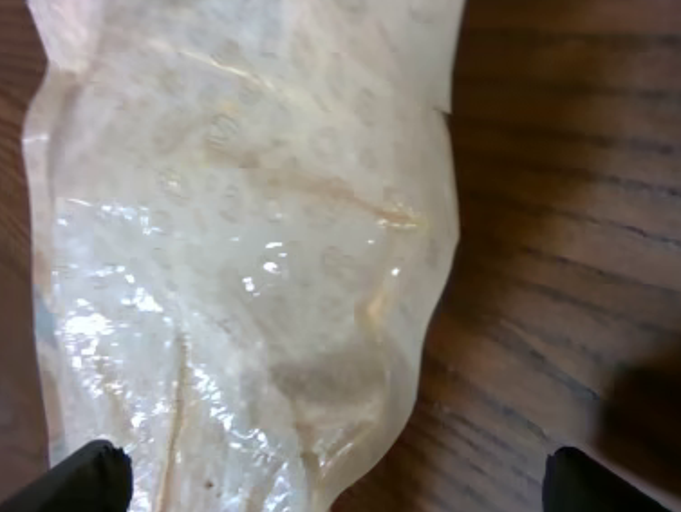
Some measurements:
[request] Give the depth of the spot at pixel [470, 134] relative to the camera. A rough figure will do. Answer in a sentence.
[reply] The distance between the lens and the spot at pixel [470, 134] is 11 cm.
[request] Give the depth of the spot at pixel [488, 201] relative to the camera. A rough figure will do. Answer in a sentence.
[reply] The distance between the lens and the spot at pixel [488, 201] is 11 cm.
[request] Give the depth of the spot at pixel [69, 467] relative to the camera. A rough figure will do. Answer in a sentence.
[reply] The distance between the lens and the spot at pixel [69, 467] is 8 cm.
[request] Give the depth of the spot at pixel [645, 295] relative to the camera. A rough figure will do. Answer in a sentence.
[reply] The distance between the lens and the spot at pixel [645, 295] is 9 cm.
